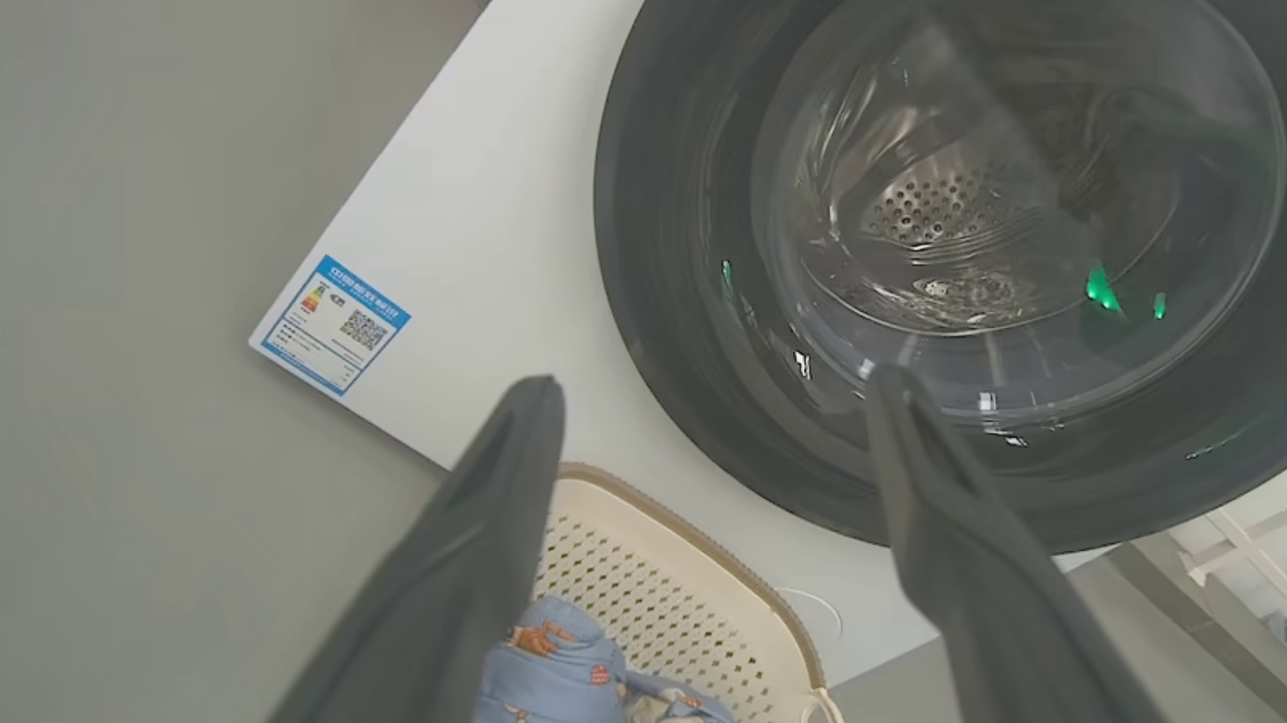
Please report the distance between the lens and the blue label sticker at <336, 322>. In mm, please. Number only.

535

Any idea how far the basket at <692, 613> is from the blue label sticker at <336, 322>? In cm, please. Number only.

34.9

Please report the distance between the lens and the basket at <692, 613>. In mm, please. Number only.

629

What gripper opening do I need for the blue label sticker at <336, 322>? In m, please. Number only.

0.066

